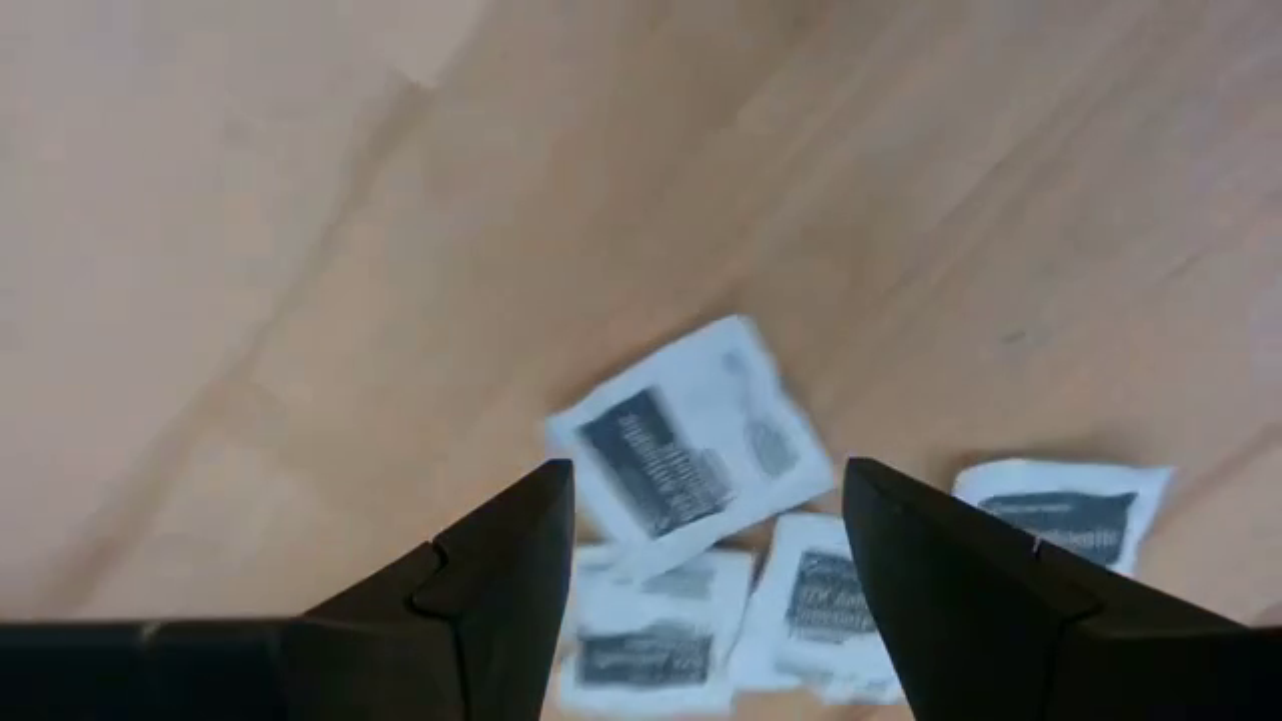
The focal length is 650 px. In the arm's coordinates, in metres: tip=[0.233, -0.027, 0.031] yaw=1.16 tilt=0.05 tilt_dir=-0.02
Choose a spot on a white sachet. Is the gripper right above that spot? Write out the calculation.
White sachet: at (688, 439)
Going straight down, the gripper lands at: (690, 395)
Offset right in the picture ≈ 0.000 m
Offset up in the picture ≈ -0.010 m
Picture right, in the arm's axes = (cos(yaw), sin(yaw)) = (cos(1.16), sin(1.16)) = (0.399, 0.917)
Picture up, in the arm's axes = (-sin(yaw), cos(yaw)) = (-0.917, 0.399)
Move = offset right * picture right + offset up * picture up = 0.000 * (0.399, 0.917) + (-0.010) * (-0.917, 0.399) = (0.009, -0.004) m
Target = tip + move = (0.233, -0.027) + (0.009, -0.004) = (0.242, -0.031) m
Distance to move = sqrt(0.009^2 + (-0.004)^2) = 0.010 m
Lined up (within 0.02 m)? 0.010 < 0.02, so yes
